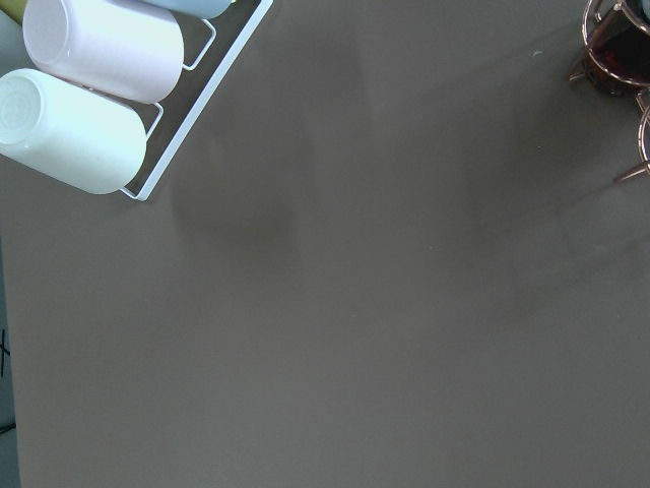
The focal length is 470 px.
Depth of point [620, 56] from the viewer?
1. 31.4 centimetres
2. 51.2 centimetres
1
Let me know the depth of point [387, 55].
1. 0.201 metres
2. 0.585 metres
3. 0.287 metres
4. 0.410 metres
4
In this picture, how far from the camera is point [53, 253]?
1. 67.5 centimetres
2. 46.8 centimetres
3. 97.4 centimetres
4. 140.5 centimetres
2
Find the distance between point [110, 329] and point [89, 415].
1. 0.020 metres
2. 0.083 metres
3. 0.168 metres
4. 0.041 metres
2
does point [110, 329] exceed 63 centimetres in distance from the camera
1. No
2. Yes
1
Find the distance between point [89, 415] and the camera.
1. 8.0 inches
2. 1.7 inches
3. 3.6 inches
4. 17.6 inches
4
